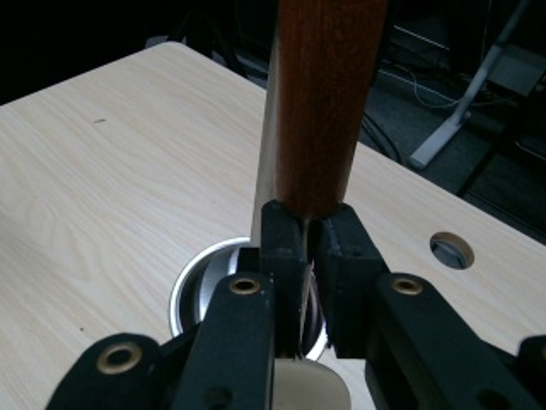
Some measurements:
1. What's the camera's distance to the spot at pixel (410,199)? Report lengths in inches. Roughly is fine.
I'd say 18 inches.
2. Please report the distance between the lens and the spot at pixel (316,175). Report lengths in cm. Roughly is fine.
It's 9 centimeters away.
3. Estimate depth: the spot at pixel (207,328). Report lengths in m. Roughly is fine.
Maybe 0.06 meters.
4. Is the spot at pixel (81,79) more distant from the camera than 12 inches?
Yes
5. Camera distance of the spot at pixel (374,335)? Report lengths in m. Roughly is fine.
Roughly 0.08 meters.
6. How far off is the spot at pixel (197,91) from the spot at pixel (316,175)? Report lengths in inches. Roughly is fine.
I get 20 inches.
